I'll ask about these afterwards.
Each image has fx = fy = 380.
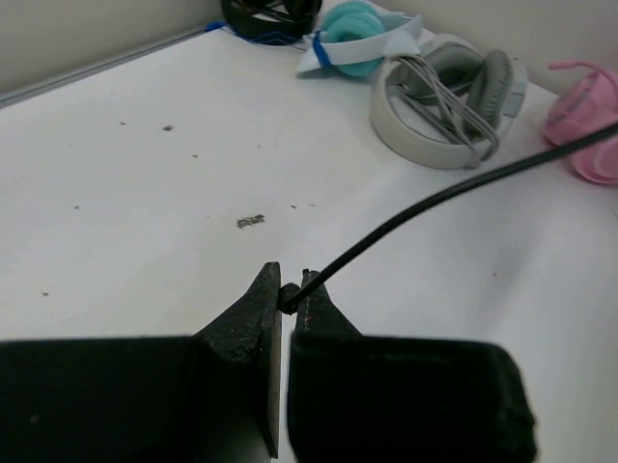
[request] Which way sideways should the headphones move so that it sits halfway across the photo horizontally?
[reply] Left
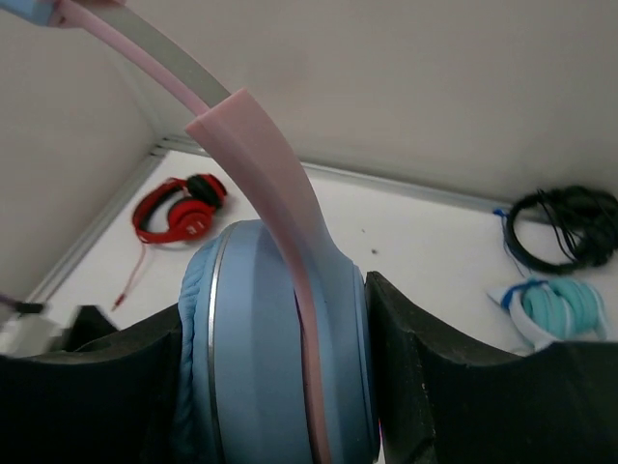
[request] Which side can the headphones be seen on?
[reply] Left
